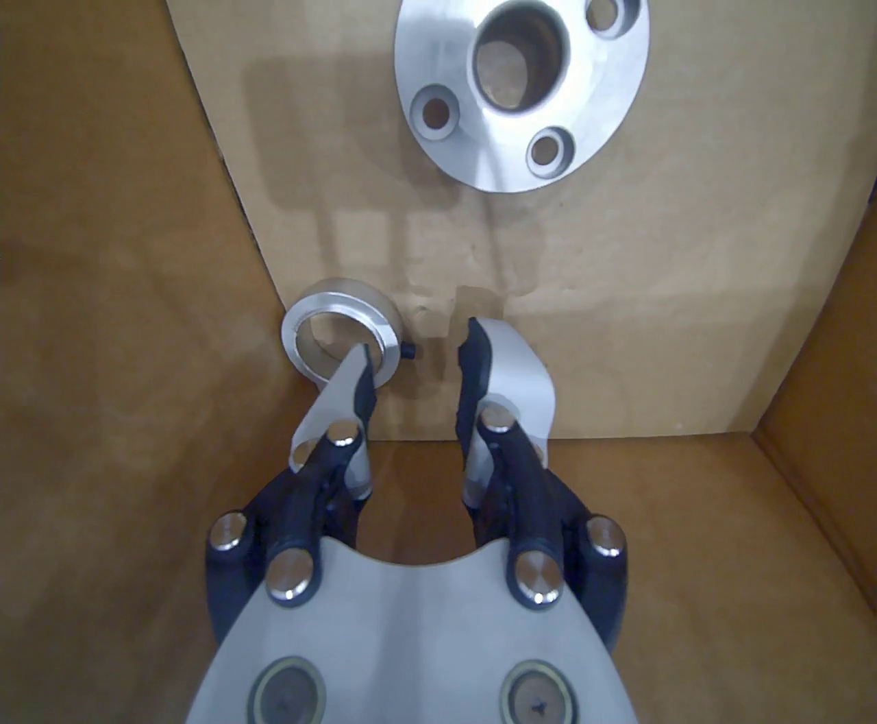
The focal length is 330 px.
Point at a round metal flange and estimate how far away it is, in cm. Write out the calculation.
Location: (596, 89)
Edges: (399, 96), (635, 96)
Size in the image = 635 - 399 = 236 px
Real size ≈ 5.3 cm
Depth = focal length · real size / size in the image = 330 · 5.3 / 236 = 7.4 cm
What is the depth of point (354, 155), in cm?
10.1
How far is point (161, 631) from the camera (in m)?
0.077
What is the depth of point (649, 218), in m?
0.101
